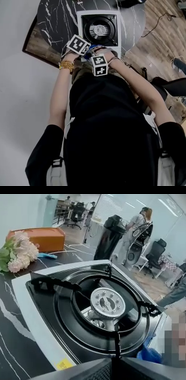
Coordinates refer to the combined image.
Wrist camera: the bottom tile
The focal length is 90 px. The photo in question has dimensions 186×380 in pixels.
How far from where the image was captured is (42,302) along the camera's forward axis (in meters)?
0.12

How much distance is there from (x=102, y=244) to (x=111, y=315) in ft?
1.12

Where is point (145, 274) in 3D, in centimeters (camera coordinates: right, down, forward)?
(167.9, -49.6, 267.5)

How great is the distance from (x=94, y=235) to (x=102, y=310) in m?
2.20

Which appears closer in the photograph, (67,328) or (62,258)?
(67,328)

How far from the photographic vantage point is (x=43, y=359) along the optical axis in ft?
0.41

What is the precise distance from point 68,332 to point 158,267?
10.650 feet

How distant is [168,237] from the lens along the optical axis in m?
2.23

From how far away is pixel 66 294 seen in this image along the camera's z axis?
145 millimetres

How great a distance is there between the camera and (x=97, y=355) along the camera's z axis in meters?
0.09

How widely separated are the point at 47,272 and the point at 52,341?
0.13 meters

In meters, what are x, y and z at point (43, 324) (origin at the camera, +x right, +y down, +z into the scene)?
(-0.063, 0.042, 0.102)

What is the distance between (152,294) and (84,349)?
233.2 cm

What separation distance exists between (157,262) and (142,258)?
2.023 feet

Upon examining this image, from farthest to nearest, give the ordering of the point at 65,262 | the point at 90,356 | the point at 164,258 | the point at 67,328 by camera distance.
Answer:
the point at 164,258
the point at 65,262
the point at 67,328
the point at 90,356

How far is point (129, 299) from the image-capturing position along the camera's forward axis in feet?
0.59

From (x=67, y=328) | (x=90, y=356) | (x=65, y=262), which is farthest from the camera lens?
(x=65, y=262)

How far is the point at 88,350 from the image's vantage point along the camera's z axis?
91 millimetres

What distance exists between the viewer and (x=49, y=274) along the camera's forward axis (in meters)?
0.17

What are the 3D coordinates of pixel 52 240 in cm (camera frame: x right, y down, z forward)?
(-17.8, -20.5, 39.5)

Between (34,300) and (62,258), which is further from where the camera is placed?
(62,258)

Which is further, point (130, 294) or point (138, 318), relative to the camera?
point (130, 294)

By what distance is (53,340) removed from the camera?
9.0cm
